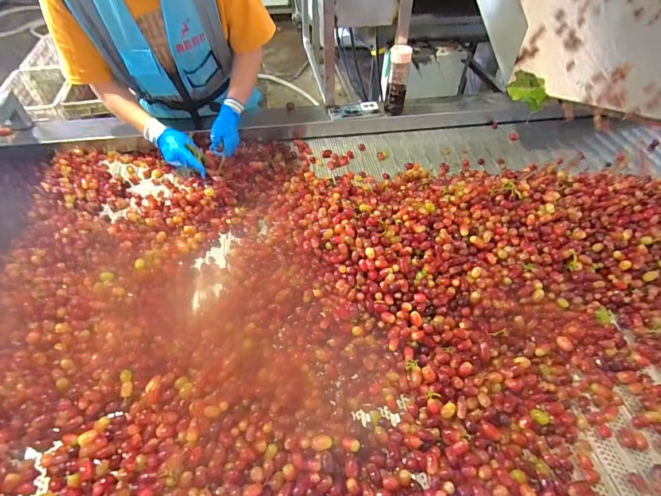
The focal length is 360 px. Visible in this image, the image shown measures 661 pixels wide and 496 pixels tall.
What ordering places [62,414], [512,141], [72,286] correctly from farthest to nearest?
[512,141] → [72,286] → [62,414]

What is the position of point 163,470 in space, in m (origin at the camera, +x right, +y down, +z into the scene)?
(-0.256, 0.342, 0.557)

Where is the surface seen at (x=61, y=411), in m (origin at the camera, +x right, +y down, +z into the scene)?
(-0.454, 0.278, 0.621)

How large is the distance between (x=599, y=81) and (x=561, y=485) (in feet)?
3.59

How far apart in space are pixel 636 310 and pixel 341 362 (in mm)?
663

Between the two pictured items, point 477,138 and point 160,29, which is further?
point 477,138

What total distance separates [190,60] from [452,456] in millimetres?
1089

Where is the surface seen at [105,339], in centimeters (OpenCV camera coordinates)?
(-43.0, 17.7, 70.4)

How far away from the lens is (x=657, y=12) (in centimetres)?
119.2

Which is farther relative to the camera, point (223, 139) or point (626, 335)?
point (223, 139)

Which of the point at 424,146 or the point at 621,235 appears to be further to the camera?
the point at 424,146

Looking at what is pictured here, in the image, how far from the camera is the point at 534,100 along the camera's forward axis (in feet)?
3.46

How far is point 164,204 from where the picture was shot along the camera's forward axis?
0.98m

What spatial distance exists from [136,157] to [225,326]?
69.1 cm

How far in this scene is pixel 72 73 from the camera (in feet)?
3.13

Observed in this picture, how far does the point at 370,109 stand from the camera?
1202 millimetres

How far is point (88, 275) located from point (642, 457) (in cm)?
113.5

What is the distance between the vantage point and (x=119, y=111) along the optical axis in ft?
3.37

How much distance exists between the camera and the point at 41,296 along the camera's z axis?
30.71 inches

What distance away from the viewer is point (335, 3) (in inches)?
40.24

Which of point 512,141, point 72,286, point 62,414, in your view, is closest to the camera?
point 62,414

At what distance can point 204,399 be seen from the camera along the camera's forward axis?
632 millimetres

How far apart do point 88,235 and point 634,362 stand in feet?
4.04
